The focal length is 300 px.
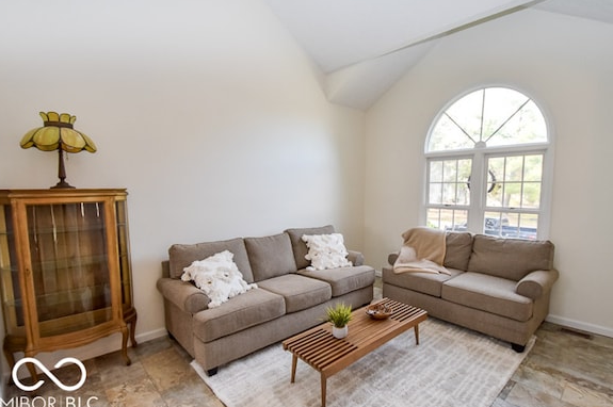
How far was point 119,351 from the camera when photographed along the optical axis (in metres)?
2.66

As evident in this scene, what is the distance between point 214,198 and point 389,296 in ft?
7.50

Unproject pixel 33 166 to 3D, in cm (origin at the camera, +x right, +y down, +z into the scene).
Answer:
(-202, -27, 228)

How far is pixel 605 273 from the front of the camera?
9.21ft

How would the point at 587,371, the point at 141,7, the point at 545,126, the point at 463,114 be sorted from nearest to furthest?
1. the point at 587,371
2. the point at 141,7
3. the point at 545,126
4. the point at 463,114

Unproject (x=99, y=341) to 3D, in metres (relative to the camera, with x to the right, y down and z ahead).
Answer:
(-1.75, 1.18, 2.58)

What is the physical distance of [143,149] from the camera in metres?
2.73

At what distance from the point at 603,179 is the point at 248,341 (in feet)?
11.8

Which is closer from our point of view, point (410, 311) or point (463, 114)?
point (410, 311)

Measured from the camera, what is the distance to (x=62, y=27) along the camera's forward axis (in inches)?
91.8

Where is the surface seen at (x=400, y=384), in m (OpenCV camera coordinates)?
(0.68, 1.31, 2.13)

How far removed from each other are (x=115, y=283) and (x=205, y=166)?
1323 mm

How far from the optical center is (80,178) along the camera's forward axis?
2.45 metres

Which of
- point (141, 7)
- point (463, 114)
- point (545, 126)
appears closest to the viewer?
point (141, 7)

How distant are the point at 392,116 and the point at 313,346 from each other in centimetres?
348

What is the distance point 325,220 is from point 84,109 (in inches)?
117

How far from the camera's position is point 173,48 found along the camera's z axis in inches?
112

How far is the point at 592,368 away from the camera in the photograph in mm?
2276

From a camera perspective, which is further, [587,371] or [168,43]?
[168,43]

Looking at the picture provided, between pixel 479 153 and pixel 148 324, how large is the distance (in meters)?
4.06

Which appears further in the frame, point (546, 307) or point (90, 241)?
point (546, 307)

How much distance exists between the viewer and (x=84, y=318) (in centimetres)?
235

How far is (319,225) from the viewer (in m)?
4.27
